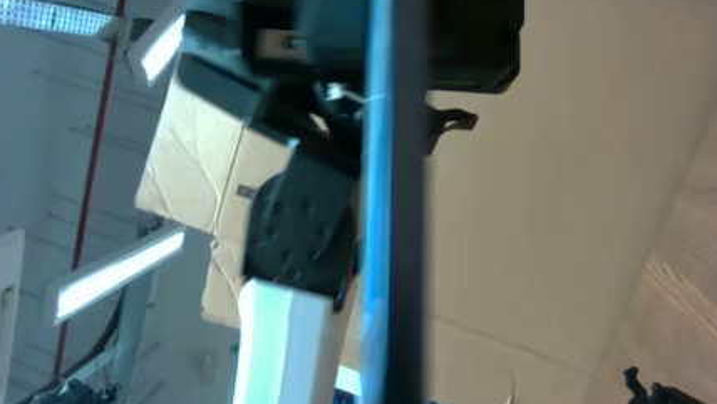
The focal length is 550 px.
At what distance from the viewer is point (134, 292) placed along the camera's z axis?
5049 millimetres

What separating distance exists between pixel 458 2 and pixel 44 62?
14.309ft

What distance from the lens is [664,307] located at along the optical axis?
0.712 m

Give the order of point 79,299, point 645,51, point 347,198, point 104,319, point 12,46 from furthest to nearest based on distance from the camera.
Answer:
point 104,319 > point 79,299 > point 12,46 > point 645,51 > point 347,198

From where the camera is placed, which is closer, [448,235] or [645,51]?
[645,51]

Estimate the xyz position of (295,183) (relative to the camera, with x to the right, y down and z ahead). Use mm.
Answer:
(-30, -9, 268)

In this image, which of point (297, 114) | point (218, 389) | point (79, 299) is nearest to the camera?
point (297, 114)

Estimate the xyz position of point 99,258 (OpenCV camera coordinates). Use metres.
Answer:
(-2.122, 0.470, 4.534)

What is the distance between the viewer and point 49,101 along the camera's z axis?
3952mm

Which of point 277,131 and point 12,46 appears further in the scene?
point 12,46

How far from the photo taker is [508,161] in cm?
85.5

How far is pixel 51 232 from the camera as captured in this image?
4199 millimetres

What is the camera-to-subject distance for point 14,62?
3.638 m

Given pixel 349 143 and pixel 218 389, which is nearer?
pixel 349 143

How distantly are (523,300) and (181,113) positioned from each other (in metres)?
0.686

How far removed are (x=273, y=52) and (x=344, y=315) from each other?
0.149 metres

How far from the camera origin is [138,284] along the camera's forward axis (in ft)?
16.562

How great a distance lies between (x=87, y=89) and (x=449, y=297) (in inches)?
160.82

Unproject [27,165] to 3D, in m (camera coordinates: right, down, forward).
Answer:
(-2.318, -0.258, 3.896)

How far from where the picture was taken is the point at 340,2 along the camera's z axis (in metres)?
0.161

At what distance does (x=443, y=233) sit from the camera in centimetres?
91.2

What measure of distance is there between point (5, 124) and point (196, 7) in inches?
161.92

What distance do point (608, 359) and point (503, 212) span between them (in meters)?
0.287
